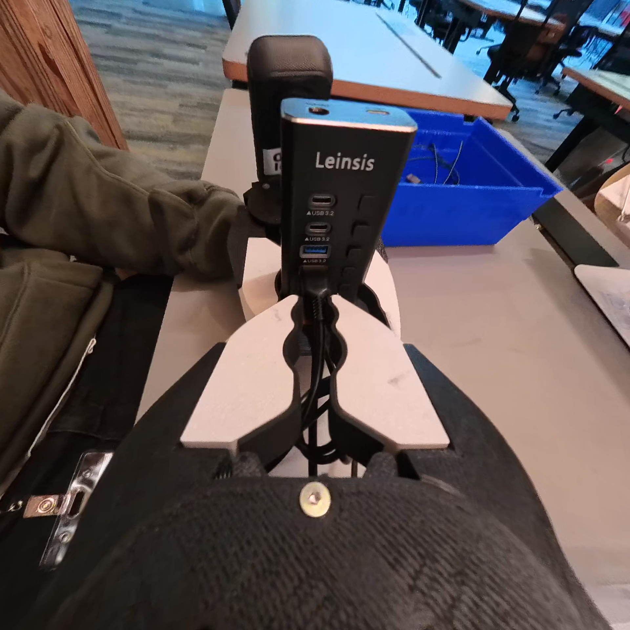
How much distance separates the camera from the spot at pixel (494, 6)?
2.314 metres
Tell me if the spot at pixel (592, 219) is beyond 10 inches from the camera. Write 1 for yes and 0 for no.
1
